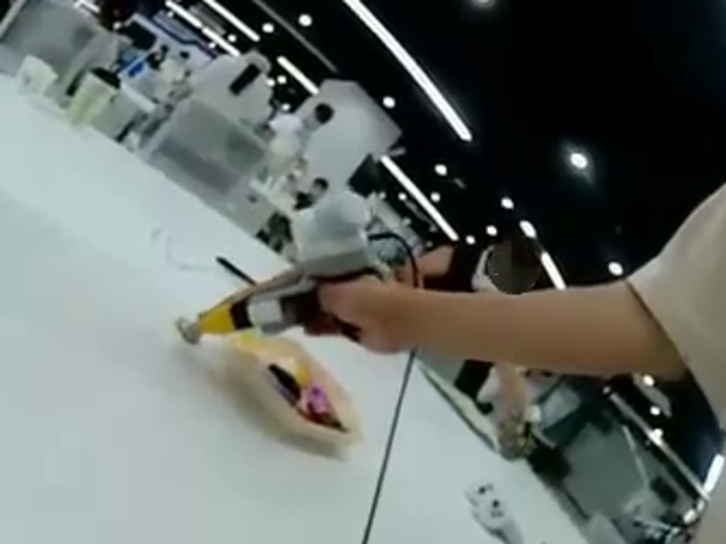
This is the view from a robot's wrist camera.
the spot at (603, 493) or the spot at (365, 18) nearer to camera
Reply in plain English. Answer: The spot at (365, 18) sits closer.
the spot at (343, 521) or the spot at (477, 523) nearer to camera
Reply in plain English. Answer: The spot at (343, 521) sits closer.
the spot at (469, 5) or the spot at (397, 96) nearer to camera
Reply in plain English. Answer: The spot at (469, 5) sits closer.
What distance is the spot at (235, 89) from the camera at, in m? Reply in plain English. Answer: The depth is 2.38 m.
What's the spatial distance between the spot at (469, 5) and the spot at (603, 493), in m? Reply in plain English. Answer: It comes to 5.19 m.
